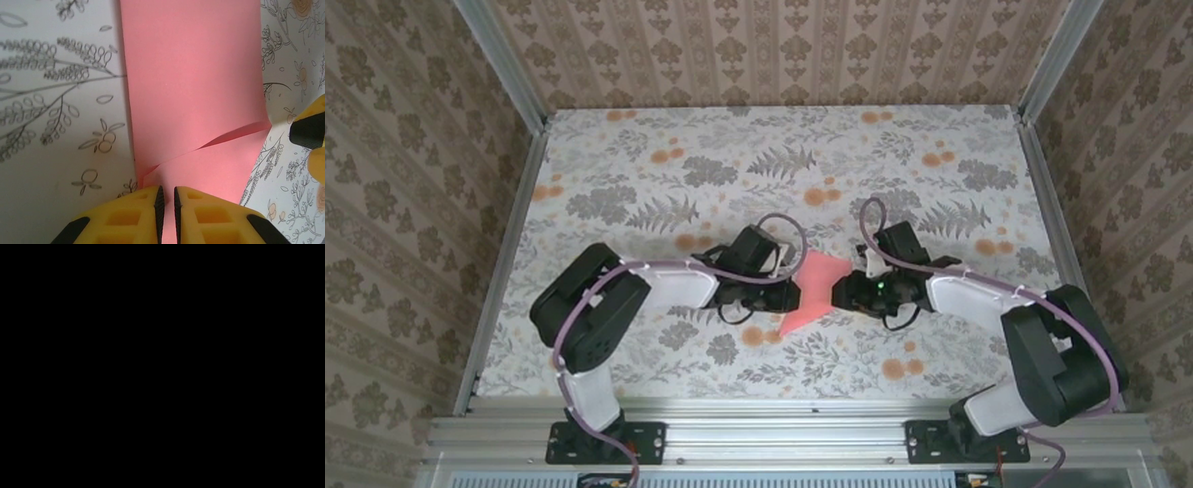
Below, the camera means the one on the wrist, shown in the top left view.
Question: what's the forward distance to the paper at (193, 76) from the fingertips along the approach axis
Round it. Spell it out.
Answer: three centimetres

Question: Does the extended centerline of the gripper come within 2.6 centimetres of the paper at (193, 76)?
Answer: nope

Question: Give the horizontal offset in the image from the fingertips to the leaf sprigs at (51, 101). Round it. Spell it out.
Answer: left by four centimetres

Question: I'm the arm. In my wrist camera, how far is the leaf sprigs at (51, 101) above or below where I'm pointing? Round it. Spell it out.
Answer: up by five centimetres

